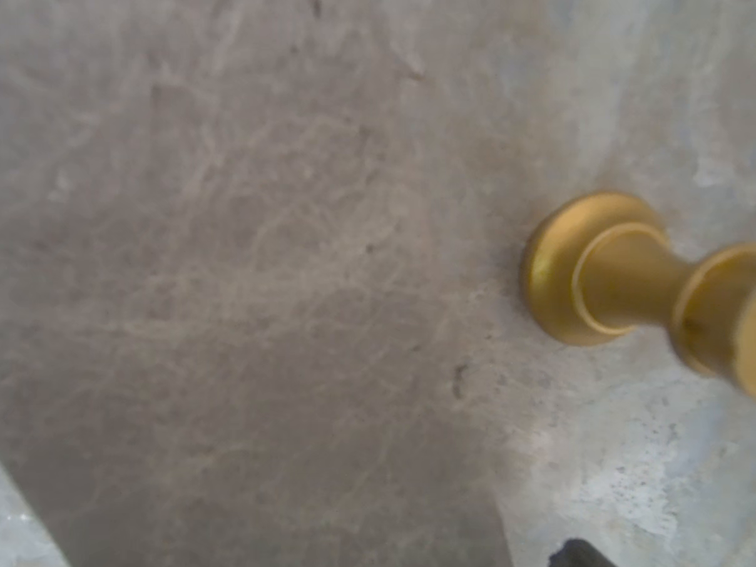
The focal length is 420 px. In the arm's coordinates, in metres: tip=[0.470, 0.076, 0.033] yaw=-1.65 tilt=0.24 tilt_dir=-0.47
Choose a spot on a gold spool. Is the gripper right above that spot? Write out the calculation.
Gold spool: at (698, 295)
Where the gripper would land: (350, 515)
Error right in the image ≈ 0.043 m
Error up in the image ≈ 0.062 m
Image right, in the arm's axes = (cos(yaw), sin(yaw)) = (cos(-1.65), sin(-1.65)) = (-0.079, -0.997)
Image up, in the arm's axes = (-sin(yaw), cos(yaw)) = (0.997, -0.079)
Move = error right × image right + error up × image up = 0.043 × (-0.079, -0.997) + 0.062 × (0.997, -0.079) = (0.058, -0.048) m
Target = tip + move = (0.470, 0.076) + (0.058, -0.048) = (0.528, 0.028) m
Distance to move = √(0.058² + (-0.048)²) = 0.075 m
Lined up (within 0.02 m)? 0.075 ≥ 0.02, so no
